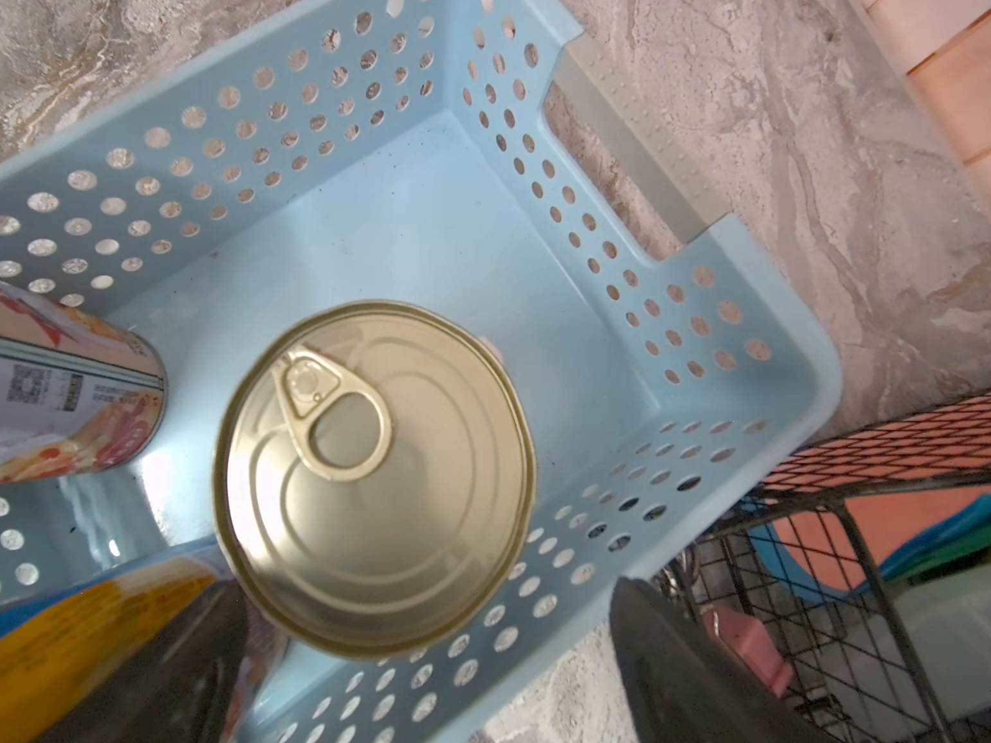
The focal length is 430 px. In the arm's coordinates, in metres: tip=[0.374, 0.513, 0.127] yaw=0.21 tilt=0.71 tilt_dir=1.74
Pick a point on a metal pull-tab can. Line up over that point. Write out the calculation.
Metal pull-tab can: pixel (374, 465)
Where the gripper would land: (435, 601)
Offset right in the picture ~ -0.015 m
Offset up in the picture ~ 0.027 m
Picture right, in the arm's axes = (cos(yaw), sin(yaw)) = (cos(0.21), sin(0.21)) = (0.978, 0.208)
Picture up, in the arm's axes = (-sin(yaw), cos(yaw)) = (-0.208, 0.978)
Move = offset right * picture right + offset up * picture up = -0.015 * (0.978, 0.208) + 0.027 * (-0.208, 0.978) = (-0.020, 0.023) m
Target = tip + move = (0.374, 0.513) + (-0.020, 0.023) = (0.354, 0.536) m
Length of the move = sqrt((-0.020)**2 + 0.023**2) = 0.030 m
Lined up already (within 0.02 m)? 0.030 >= 0.02, so no
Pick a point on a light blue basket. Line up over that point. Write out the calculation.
Light blue basket: pixel (672, 363)
Where the gripper would land: (435, 601)
Offset right in the picture ~ 0.110 m
Offset up in the picture ~ 0.072 m
Picture right, in the arm's axes = (cos(yaw), sin(yaw)) = (cos(0.21), sin(0.21)) = (0.978, 0.208)
Picture up, in the arm's axes = (-sin(yaw), cos(yaw)) = (-0.208, 0.978)
Move = offset right * picture right + offset up * picture up = 0.110 * (0.978, 0.208) + 0.072 * (-0.208, 0.978) = (0.093, 0.093) m
Target = tip + move = (0.374, 0.513) + (0.093, 0.093) = (0.467, 0.606) m
Length of the move = sqrt(0.093**2 + 0.093**2) = 0.132 m
Lined up already (within 0.02 m)? 0.132 >= 0.02, so no
